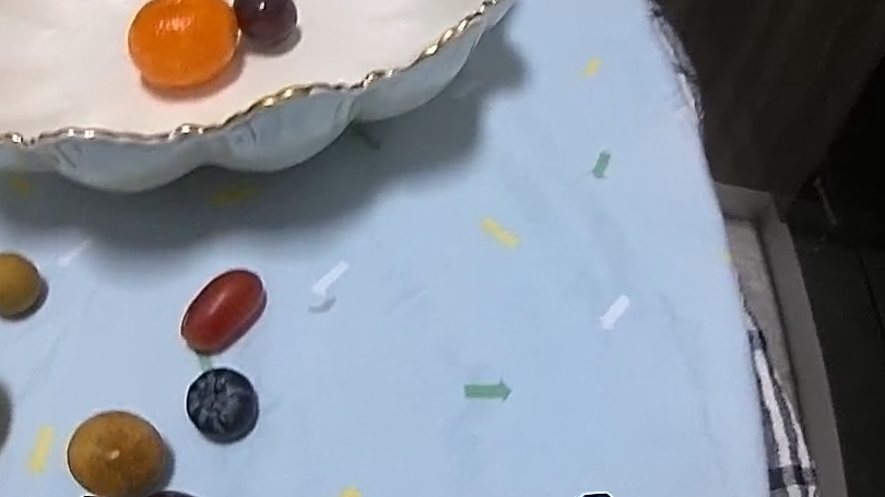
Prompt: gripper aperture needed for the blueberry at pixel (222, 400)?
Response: 22 millimeters

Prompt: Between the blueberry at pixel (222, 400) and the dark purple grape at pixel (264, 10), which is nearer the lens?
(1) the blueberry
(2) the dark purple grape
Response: (1) the blueberry

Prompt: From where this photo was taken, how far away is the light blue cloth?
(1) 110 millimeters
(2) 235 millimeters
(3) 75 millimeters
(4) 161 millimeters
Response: (2) 235 millimeters

